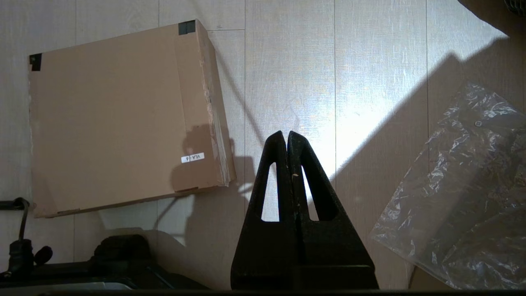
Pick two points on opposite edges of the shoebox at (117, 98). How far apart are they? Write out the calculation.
Actual size: about 29.9 cm
Edge pixels: (107, 39), (137, 201)
Apparent size = sqrt((137 - 107)^2 + (201 - 39)^2) = 165 px
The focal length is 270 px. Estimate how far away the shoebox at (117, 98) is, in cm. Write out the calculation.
Depth = focal length * actual size / apparent size = 270 * 29.9 / 165 = 48.9 cm
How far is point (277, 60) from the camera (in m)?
0.584
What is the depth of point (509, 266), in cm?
50.4
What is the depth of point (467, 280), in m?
0.516
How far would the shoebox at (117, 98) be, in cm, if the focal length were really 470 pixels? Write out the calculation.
Depth = focal length * actual size / apparent size = 470 * 29.9 / 165 = 85.2 cm
